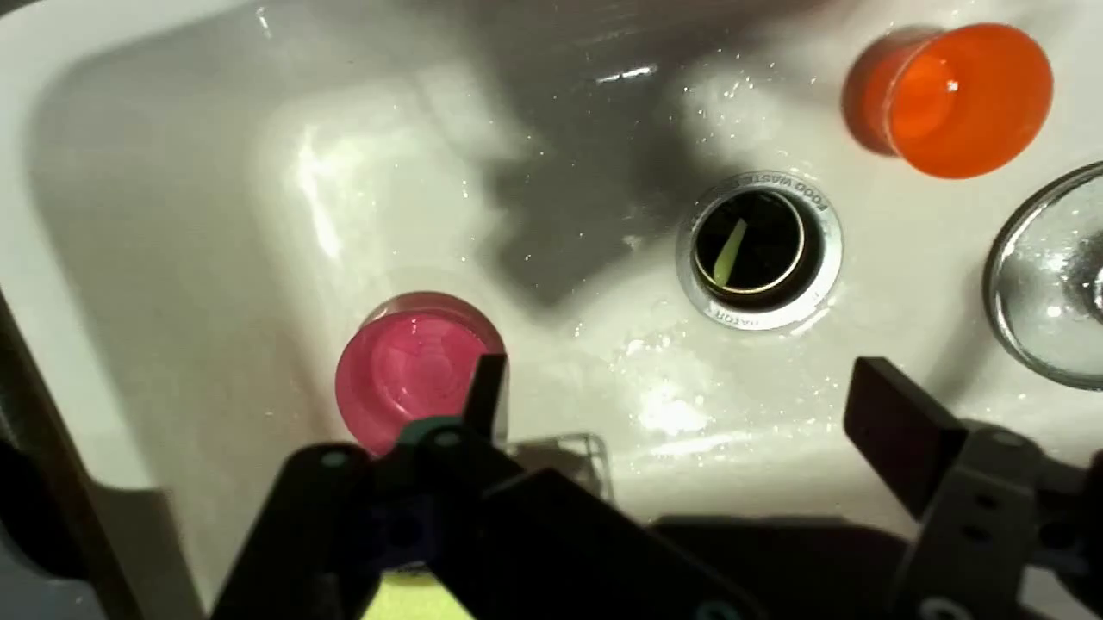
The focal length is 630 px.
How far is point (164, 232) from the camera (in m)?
0.351
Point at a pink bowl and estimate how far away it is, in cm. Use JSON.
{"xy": [413, 365], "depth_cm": 48.2}
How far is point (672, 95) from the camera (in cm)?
41.6
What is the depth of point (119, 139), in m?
0.319
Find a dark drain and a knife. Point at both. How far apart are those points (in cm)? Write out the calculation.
Dark drain: pixel (830, 250), depth ≈ 44.1 cm
Knife: pixel (730, 251), depth ≈ 45.2 cm
Offset in the image plane ≈ 6.6 cm
Depth offset = 45.2 - 44.1 = 1.1 cm
Total distance = √(offset in the image plane² + depth offset²) = √(6.6² + 1.1²) = 6.7 cm
